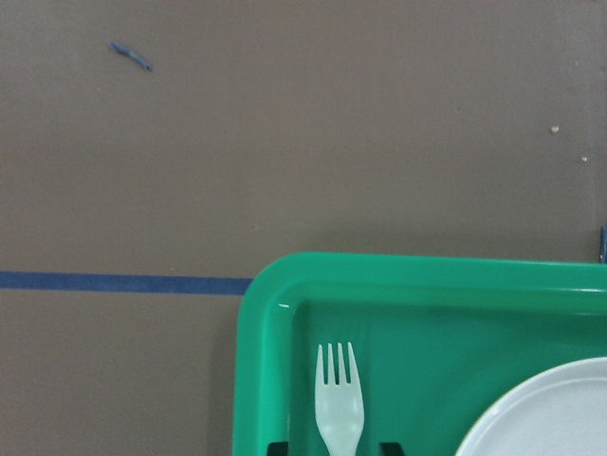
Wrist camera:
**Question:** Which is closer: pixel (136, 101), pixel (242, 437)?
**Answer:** pixel (242, 437)

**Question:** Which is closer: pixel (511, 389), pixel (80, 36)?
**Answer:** pixel (511, 389)

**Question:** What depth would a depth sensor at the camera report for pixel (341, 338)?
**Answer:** 9.6 inches

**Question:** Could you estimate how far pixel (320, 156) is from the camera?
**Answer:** 10.1 inches

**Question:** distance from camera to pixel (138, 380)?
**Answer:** 9.9 inches

